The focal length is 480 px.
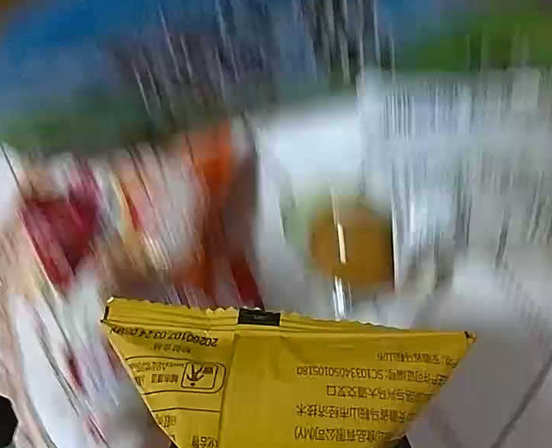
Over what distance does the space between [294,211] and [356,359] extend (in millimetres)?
174

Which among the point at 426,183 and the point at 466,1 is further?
the point at 426,183

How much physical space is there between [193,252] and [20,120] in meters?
0.164

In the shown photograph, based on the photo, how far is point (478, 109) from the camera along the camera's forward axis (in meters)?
0.232

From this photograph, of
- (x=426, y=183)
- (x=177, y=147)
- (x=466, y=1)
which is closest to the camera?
(x=466, y=1)

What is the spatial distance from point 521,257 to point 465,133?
7.0 cm

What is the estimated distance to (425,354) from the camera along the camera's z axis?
3.69 inches

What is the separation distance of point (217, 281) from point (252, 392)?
18.6cm

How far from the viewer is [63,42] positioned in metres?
0.223

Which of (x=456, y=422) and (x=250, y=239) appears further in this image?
(x=250, y=239)

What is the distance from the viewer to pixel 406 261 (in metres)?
0.230

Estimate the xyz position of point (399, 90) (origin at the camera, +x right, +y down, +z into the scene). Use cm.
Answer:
(6.7, -7.6, 25.3)

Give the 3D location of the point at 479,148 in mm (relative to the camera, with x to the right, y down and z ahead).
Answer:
(103, -42, 226)

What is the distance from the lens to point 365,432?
0.087 metres

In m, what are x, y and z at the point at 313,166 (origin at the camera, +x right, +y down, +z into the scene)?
(0.021, -0.033, 0.266)

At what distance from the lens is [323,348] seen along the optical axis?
9.4 cm

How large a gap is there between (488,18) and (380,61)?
0.207 ft

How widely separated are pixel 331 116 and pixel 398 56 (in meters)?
0.053

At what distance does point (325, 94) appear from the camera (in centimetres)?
27.1

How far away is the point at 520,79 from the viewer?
225 millimetres

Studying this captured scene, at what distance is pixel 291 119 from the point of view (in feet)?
0.916

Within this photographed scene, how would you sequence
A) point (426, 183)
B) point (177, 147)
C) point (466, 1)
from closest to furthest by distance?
1. point (466, 1)
2. point (426, 183)
3. point (177, 147)

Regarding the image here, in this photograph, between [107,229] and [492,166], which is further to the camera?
[107,229]
